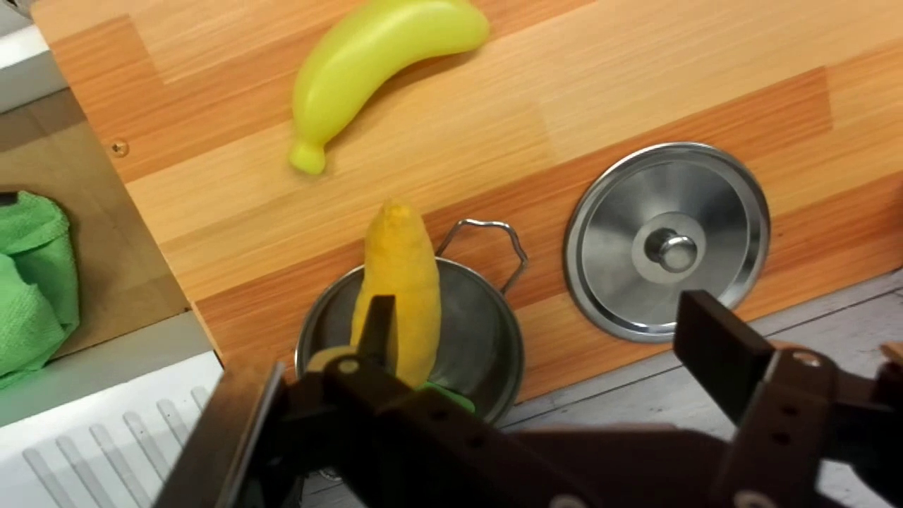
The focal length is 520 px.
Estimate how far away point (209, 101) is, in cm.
22.1
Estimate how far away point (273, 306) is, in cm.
24.9
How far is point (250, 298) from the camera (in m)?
0.247
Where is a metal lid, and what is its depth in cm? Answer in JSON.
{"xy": [669, 230], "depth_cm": 24.3}
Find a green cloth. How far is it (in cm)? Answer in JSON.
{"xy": [39, 279], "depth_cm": 31.9}
